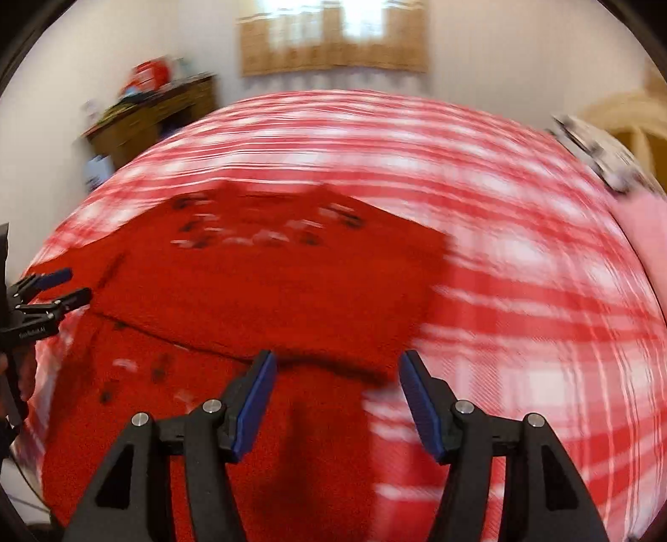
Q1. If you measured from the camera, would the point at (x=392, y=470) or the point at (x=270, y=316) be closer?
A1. The point at (x=392, y=470).

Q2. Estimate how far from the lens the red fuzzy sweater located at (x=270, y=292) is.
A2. Approximately 21.5 cm.

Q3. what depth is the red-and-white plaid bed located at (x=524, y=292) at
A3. Approximately 21.0 cm.

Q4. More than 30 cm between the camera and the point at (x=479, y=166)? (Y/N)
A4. Y.

